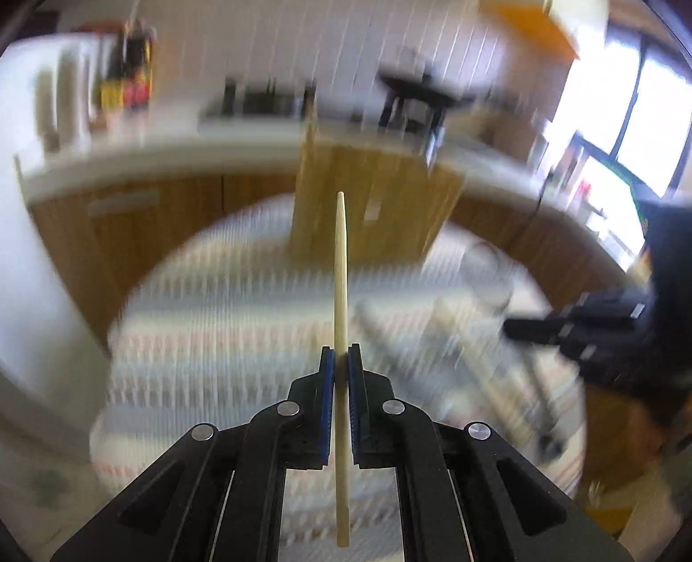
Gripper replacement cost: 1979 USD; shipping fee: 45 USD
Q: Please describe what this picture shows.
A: A gripper holds a thin wooden stick over a striped cloth with blurry utensils and a tan container on it, in a kitchen with a second gripper at the right.
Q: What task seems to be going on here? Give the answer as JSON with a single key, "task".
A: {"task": "sorting utensils from the table, possibly into the container"}
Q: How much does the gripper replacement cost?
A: 1979 USD
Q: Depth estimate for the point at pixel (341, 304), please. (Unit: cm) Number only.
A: 13.4
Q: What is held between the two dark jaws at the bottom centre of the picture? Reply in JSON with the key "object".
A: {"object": "thin pale wooden stick"}
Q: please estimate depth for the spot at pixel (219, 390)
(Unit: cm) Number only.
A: 19.7
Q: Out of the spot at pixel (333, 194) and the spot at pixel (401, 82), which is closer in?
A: spot at pixel (333, 194)
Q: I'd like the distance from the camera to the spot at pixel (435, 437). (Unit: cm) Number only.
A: 6.2
